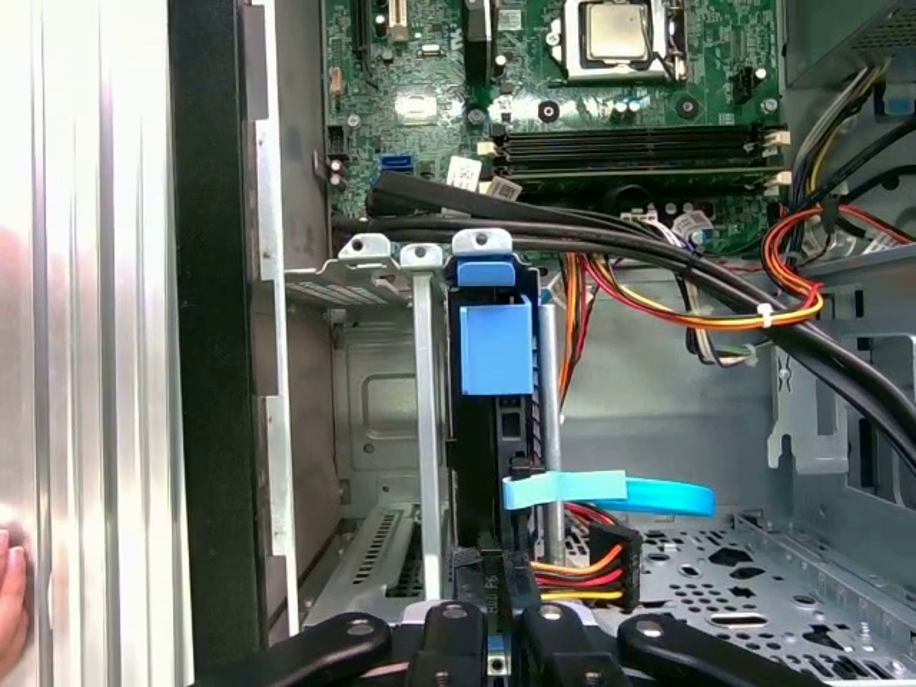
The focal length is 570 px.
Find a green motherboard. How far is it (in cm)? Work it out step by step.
Location: (402, 99)
Endpoints: (327, 108), (779, 100)
Apparent span = sqrt((779 - 327)^2 + (108 - 100)^2) = 452 px
True span: about 24.4 cm
Depth = focal length * true span / apparent span = 570 * 24.4 / 452 = 30.8 cm
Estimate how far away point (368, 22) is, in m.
0.304
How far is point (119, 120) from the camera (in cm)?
32.5
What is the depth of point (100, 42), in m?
0.325
